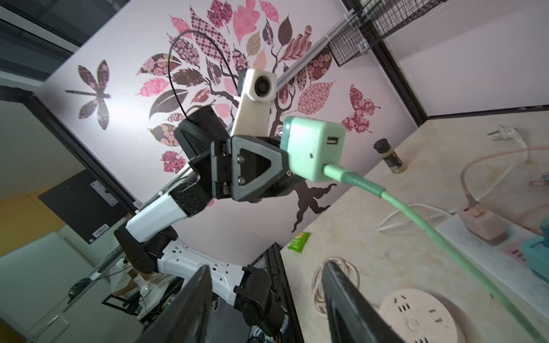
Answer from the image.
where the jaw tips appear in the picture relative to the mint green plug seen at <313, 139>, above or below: Below.
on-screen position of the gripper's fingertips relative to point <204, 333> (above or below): Above.
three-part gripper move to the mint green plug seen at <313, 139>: 1.2 inches right; 1.7 inches up; 2.5 inches forward.
